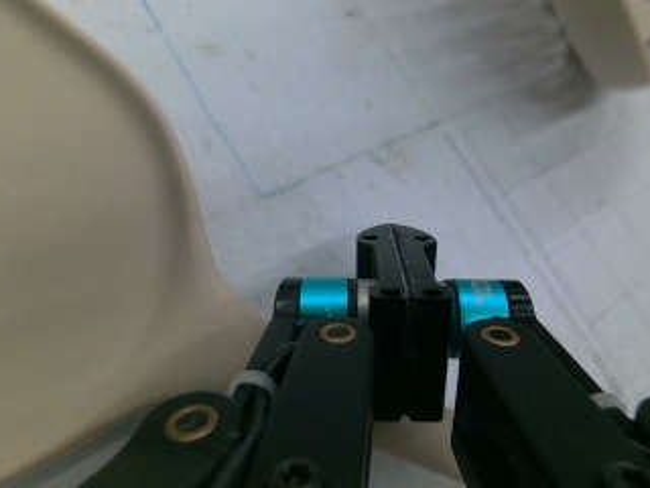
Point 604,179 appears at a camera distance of 15.1 cm.
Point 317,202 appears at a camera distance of 12.0 cm.
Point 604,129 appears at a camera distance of 16.0 cm.
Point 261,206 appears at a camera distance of 11.5 cm.
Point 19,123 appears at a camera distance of 10.7 cm.
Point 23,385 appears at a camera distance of 9.0 cm.
